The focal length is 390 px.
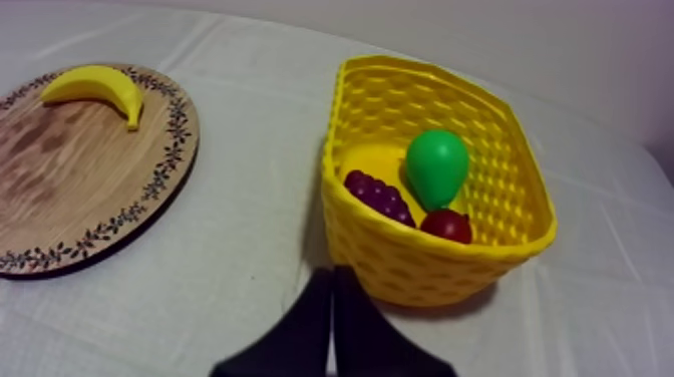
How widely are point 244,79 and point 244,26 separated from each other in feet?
0.530

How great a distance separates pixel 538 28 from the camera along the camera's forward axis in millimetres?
566

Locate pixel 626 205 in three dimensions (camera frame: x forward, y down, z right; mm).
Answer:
(496, 24, 434)

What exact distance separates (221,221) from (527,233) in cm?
24.9

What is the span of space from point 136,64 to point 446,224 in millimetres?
425

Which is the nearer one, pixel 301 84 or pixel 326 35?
pixel 301 84

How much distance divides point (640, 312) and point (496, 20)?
48.9cm

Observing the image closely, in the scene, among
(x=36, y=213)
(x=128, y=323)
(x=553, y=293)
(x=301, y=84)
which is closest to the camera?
(x=128, y=323)

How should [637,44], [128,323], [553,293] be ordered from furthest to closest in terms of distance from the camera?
[637,44] → [553,293] → [128,323]

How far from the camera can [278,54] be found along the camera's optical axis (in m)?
0.522

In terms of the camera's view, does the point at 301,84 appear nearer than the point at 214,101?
No

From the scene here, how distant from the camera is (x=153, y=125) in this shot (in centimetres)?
36.2

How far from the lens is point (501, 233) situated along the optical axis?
31.7 cm

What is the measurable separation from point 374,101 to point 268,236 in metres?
0.173

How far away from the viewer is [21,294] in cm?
21.5

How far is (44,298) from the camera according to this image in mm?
221

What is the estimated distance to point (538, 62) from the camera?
60.3cm

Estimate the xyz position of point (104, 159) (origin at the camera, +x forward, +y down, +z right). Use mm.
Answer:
(322, -29, -233)

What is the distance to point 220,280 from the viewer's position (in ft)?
0.913

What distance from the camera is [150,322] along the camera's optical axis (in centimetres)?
23.9

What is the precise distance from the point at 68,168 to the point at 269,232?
211 mm

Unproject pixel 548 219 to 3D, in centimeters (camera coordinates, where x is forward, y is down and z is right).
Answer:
(25.6, 2.1, 14.5)

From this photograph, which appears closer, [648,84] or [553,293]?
[553,293]
